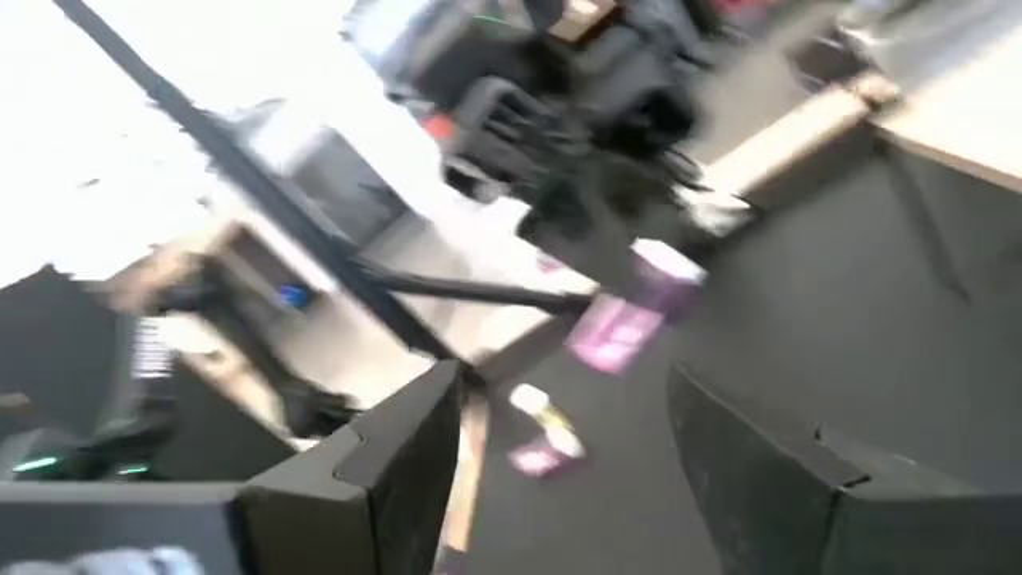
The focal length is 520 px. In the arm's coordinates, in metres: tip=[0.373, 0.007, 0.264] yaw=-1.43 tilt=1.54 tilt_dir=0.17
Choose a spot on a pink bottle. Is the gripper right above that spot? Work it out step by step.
Pink bottle: pixel (673, 285)
Where the gripper would land: below the picture
Gap right in the picture ≈ 0.028 m
Gap up in the picture ≈ 0.137 m
Picture right, in the arm's axes = (cos(yaw), sin(yaw)) = (cos(-1.43), sin(-1.43)) = (0.140, -0.990)
Picture up, in the arm's axes = (-sin(yaw), cos(yaw)) = (0.990, 0.140)
Move = gap right × picture right + gap up × picture up = 0.028 × (0.140, -0.990) + 0.137 × (0.990, 0.140) = (0.140, -0.009) m
Goal = tip + move = (0.373, 0.007) + (0.140, -0.009) = (0.513, -0.002) m
Distance to move = √(0.140² + (-0.009)²) = 0.140 m
Lined up (within 0.02 m)? 0.140 ≥ 0.02, so no
